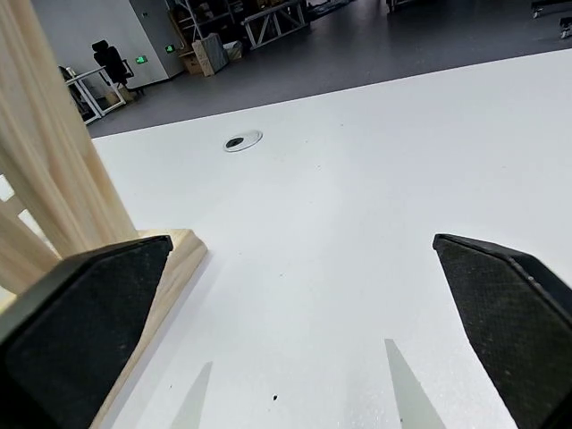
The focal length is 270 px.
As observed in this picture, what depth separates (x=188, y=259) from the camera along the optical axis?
0.711ft

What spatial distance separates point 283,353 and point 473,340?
101 millimetres

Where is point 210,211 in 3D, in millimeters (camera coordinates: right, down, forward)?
(-89, -18, 284)

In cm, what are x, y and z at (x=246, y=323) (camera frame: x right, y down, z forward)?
(-3.1, 6.0, 17.3)

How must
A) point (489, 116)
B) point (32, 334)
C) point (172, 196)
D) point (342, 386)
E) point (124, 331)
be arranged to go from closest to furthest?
point (32, 334)
point (124, 331)
point (342, 386)
point (489, 116)
point (172, 196)

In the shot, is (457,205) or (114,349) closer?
(114,349)

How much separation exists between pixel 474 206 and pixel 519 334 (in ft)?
0.499

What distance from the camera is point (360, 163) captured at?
267 millimetres

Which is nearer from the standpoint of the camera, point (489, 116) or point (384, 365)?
point (384, 365)

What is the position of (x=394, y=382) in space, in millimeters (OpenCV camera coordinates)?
(46, 72, 127)

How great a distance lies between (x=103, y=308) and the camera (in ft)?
0.222

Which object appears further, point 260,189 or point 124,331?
point 260,189

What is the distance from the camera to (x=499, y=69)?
314 mm

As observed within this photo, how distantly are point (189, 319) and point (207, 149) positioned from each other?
287 mm

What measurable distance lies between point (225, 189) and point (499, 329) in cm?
27.9

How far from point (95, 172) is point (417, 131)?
27.5 centimetres

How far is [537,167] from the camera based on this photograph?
0.651ft

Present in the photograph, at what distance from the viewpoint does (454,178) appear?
0.704ft

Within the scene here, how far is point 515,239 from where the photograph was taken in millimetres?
164

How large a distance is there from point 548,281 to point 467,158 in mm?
200

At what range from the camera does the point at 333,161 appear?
28.3 centimetres

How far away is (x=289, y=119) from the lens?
392mm

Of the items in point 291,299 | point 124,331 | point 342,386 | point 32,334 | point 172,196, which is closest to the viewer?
point 32,334
